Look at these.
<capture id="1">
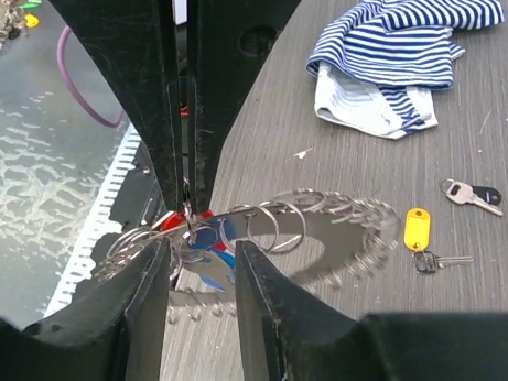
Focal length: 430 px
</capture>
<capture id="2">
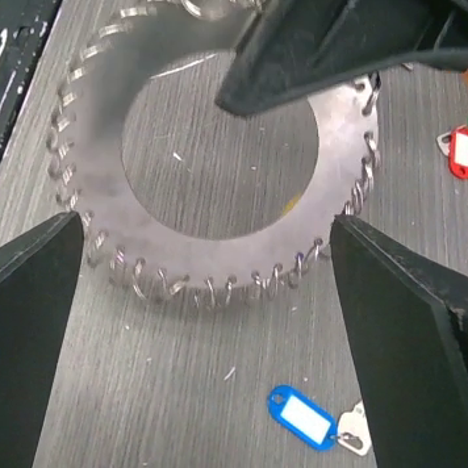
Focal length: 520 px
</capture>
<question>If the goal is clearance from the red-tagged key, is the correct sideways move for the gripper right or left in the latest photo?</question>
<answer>left</answer>
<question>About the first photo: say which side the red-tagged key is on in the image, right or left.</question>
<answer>left</answer>
